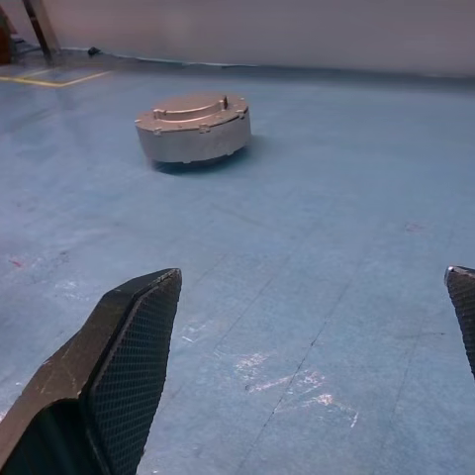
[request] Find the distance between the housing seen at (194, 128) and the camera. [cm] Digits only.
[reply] 29.8
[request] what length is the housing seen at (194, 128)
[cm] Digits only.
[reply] 9.1
